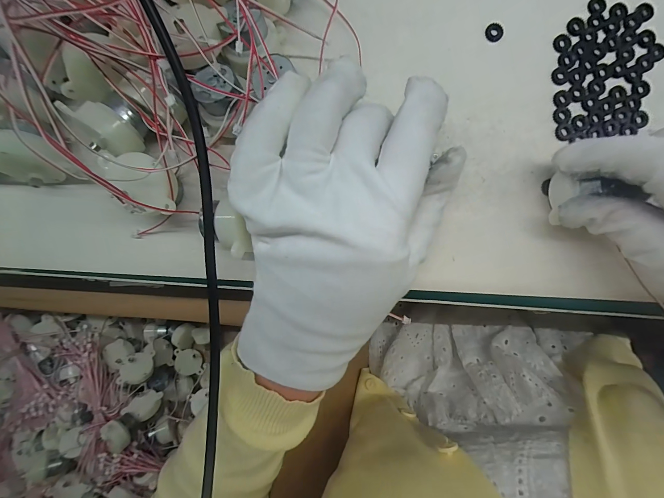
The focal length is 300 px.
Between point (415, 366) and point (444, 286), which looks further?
point (415, 366)

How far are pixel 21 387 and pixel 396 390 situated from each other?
41.2 centimetres

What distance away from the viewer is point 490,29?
18.5cm

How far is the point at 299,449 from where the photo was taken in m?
0.270

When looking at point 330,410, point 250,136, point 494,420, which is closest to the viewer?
point 250,136

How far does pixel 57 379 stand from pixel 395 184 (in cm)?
43.6

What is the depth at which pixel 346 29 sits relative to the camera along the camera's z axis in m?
0.179

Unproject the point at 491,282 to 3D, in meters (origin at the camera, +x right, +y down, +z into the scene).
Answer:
(0.099, 0.021, 0.188)

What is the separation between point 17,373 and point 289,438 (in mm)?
372

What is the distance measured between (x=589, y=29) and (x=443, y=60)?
9.3cm

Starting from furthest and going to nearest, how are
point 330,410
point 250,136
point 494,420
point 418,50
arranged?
point 330,410 > point 494,420 > point 418,50 > point 250,136

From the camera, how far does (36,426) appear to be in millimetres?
333

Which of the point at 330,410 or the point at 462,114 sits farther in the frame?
the point at 330,410

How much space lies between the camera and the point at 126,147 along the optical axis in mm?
156

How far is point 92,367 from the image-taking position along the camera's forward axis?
34.0 cm

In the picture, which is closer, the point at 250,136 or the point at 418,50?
the point at 250,136

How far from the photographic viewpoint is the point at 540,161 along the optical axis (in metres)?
0.187

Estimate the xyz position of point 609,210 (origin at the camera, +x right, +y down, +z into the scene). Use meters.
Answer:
(0.138, -0.019, 0.149)

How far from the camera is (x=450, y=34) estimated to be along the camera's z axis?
0.610 ft

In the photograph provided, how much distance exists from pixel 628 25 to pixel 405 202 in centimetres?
20.1

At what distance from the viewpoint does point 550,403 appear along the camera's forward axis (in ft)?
0.714

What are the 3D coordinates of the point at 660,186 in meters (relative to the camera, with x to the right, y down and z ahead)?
(0.141, -0.027, 0.129)

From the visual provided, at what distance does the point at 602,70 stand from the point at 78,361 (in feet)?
1.755
